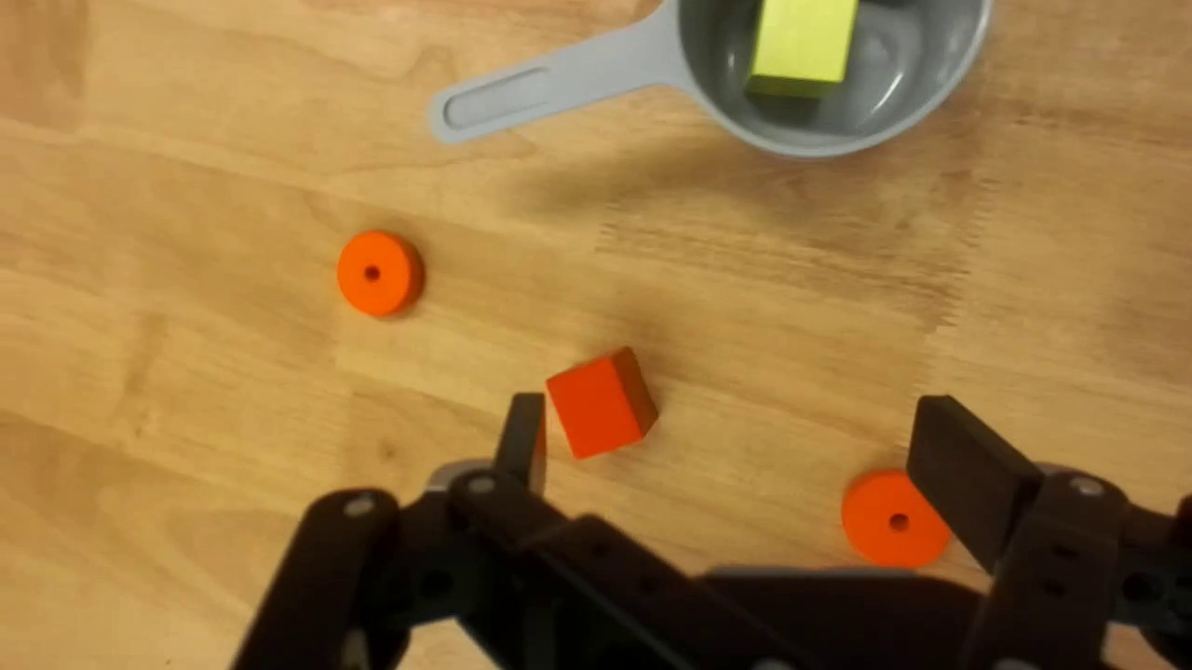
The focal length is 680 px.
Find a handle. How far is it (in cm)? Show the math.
Position in the image: (627, 61)
Opposite edges: (435, 134), (678, 37)
Apparent size = sqrt((678 - 435)**2 + (134 - 37)**2) = 262 px
Physical size ~ 8.4 cm
Distance from the camera = focal length * physical size / apparent size = 680 * 8.4 / 262 = 21.8 cm
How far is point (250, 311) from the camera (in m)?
0.318
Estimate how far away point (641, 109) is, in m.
0.263
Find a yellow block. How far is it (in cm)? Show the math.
Position in the image: (779, 77)
Opposite edges: (756, 37), (848, 54)
Apparent size = sqrt((848 - 756)**2 + (54 - 37)**2) = 94 px
Physical size ~ 2.9 cm
Distance from the camera = focal length * physical size / apparent size = 680 * 2.9 / 94 = 21.0 cm
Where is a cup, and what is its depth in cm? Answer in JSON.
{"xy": [684, 49], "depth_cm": 20.2}
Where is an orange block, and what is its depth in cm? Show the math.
Position in the image: (598, 392)
Opposite edges: (561, 422), (646, 388)
Apparent size = sqrt((646 - 561)**2 + (422 - 388)**2) = 92 px
Physical size ~ 3.5 cm
Distance from the camera = focal length * physical size / apparent size = 680 * 3.5 / 92 = 25.9 cm
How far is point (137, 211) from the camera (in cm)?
32.8
